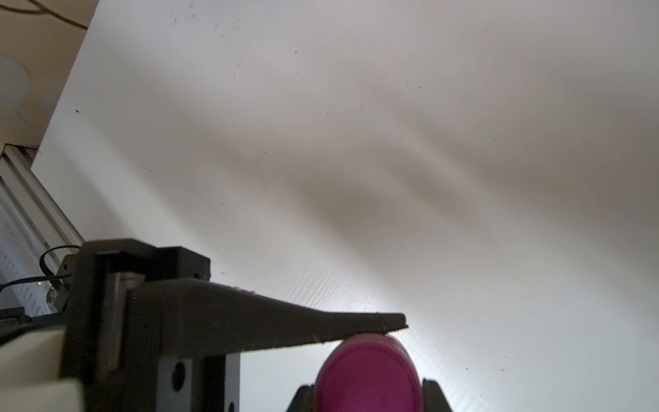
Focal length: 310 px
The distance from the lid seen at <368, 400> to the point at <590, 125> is 21 cm.
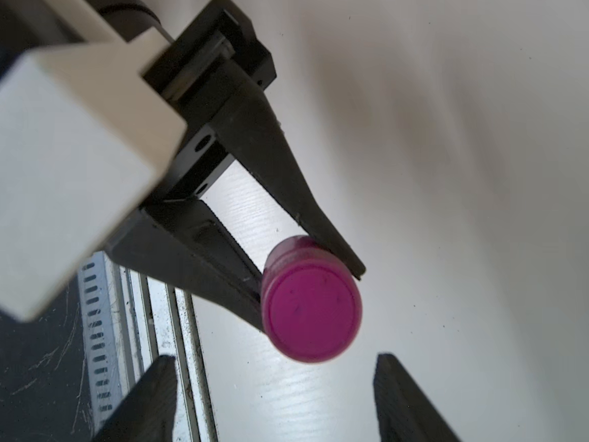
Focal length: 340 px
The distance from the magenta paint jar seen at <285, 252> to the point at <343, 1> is 26 cm.
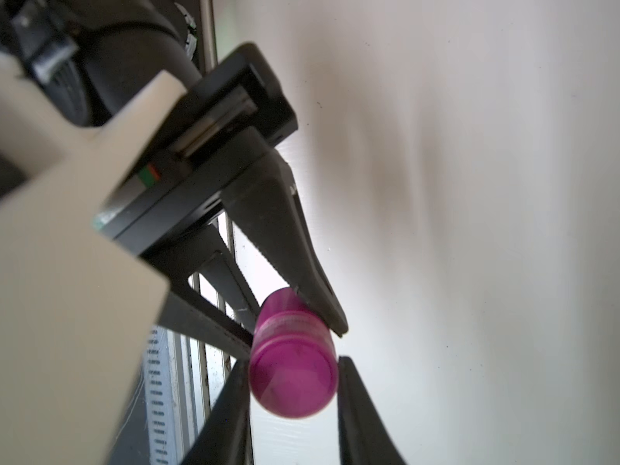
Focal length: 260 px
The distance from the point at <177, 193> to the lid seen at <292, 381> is 7 cm.
